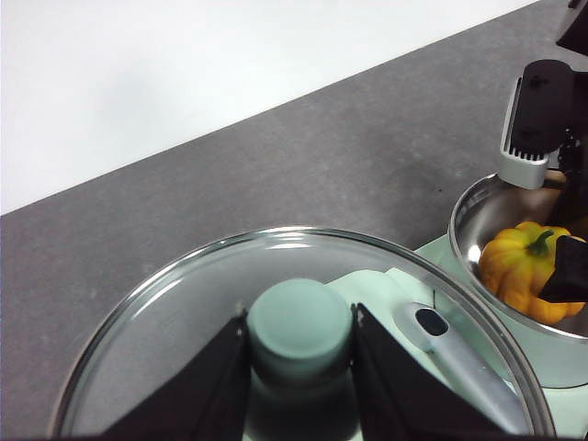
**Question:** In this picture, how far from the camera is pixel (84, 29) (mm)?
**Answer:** 483mm

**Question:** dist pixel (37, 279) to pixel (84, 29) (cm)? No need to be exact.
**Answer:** 30cm

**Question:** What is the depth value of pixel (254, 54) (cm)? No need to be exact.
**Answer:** 61cm

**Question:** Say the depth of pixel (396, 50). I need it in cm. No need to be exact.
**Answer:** 73cm

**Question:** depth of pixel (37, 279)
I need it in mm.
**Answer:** 498mm

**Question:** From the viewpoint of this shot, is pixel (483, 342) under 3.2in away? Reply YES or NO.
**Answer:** NO

